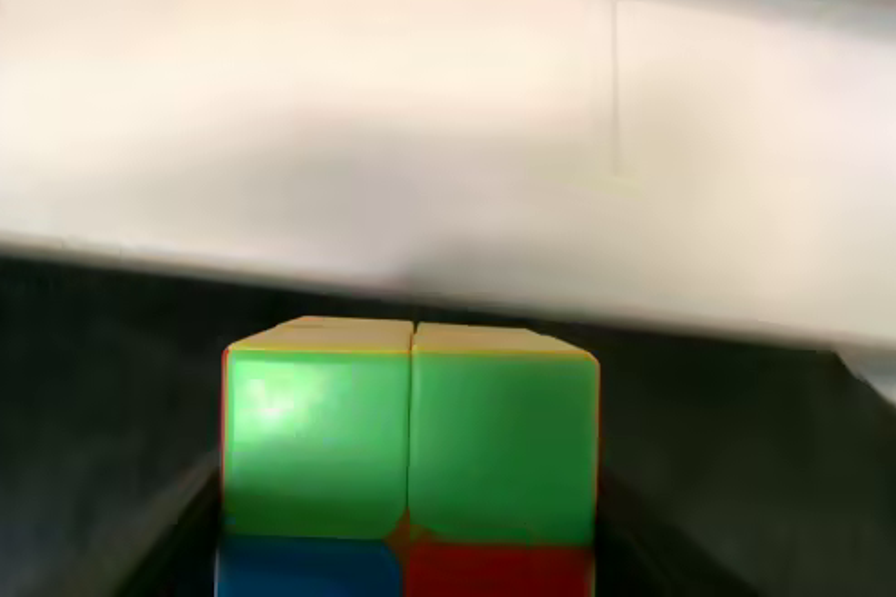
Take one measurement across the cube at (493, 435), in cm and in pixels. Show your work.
True size ≈ 2.3 cm
Edge pixels: (410, 433), (596, 438)
Apparent size = √((596 - 410)² + (438 - 433)²) = 186 px
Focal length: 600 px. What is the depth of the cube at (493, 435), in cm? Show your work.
Distance from the camera = focal length × true size / apparent size = 600 × 2.3 / 186 = 7.4 cm
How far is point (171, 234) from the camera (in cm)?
18.8
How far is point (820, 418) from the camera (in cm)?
30.9
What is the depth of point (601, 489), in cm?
7.8
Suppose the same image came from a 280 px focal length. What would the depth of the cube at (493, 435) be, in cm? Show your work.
Distance from the camera = focal length × true size / apparent size = 280 × 2.3 / 186 = 3.5 cm
